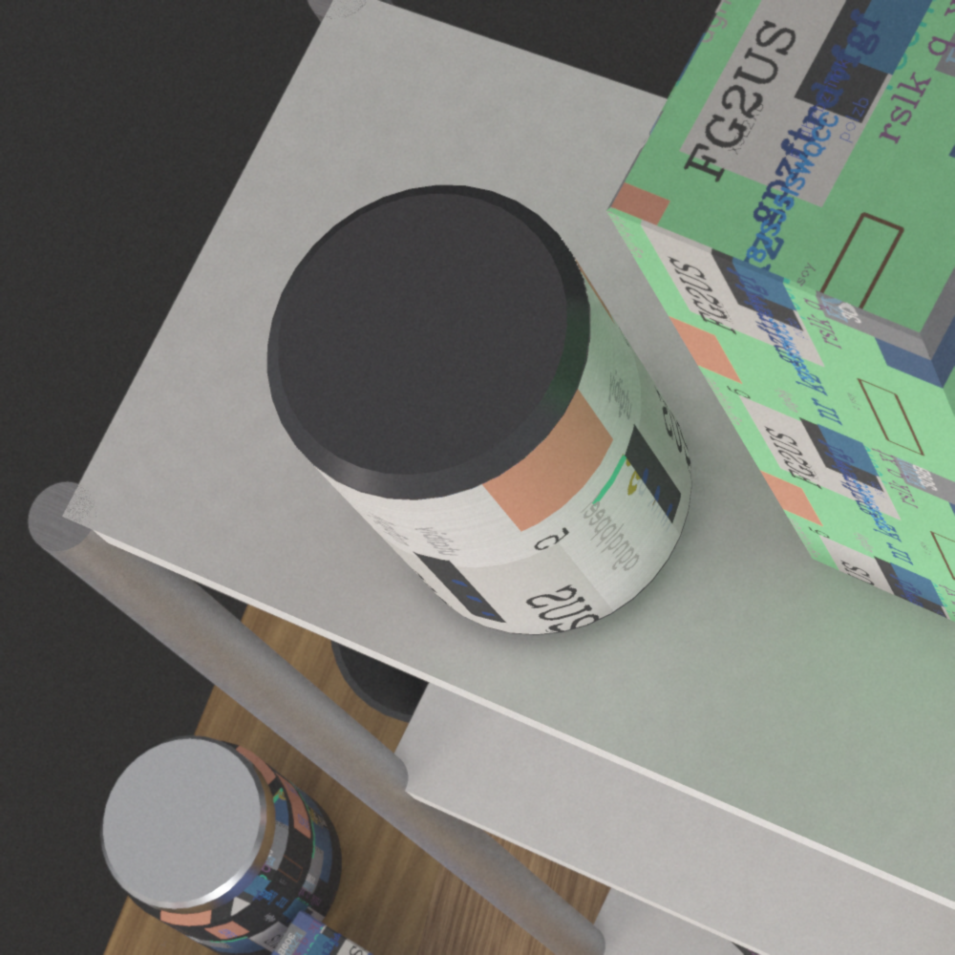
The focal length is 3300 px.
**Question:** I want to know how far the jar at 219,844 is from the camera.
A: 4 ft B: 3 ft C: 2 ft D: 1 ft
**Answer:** A

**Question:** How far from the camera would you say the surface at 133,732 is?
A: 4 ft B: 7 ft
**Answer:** B

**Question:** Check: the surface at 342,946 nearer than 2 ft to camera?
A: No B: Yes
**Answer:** A

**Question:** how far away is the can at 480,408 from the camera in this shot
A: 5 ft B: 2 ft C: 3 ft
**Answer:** B

